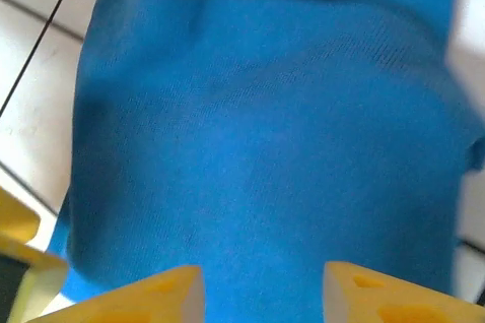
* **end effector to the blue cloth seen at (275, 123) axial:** 8.9 centimetres.
